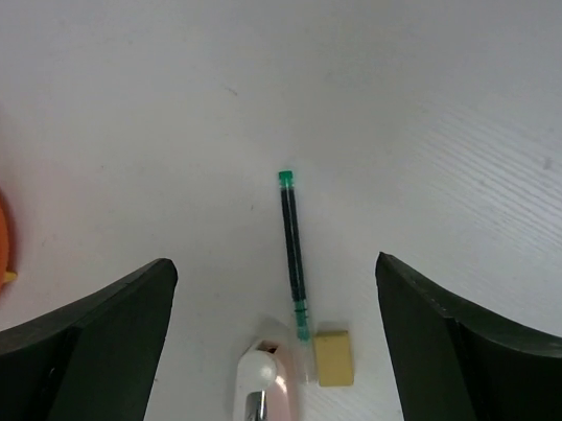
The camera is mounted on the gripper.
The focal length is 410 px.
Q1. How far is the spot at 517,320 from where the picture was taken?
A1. About 24.1 centimeters.

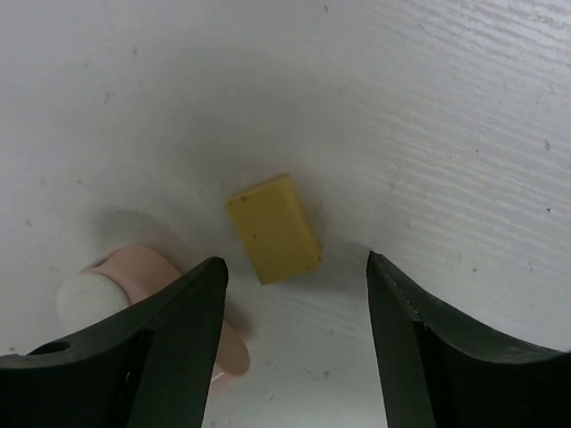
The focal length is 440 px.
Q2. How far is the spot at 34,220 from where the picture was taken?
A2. About 17.0 centimeters.

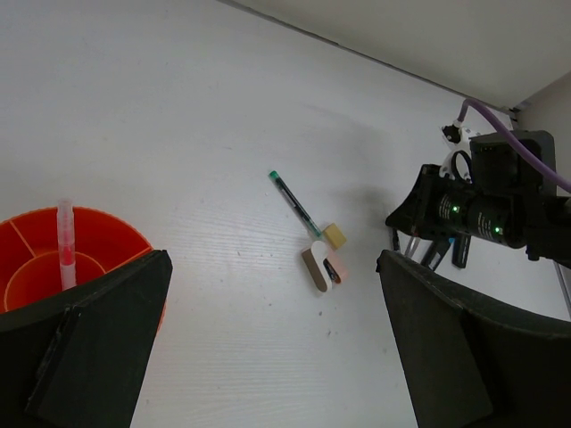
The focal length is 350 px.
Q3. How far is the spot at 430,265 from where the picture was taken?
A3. About 54.4 centimeters.

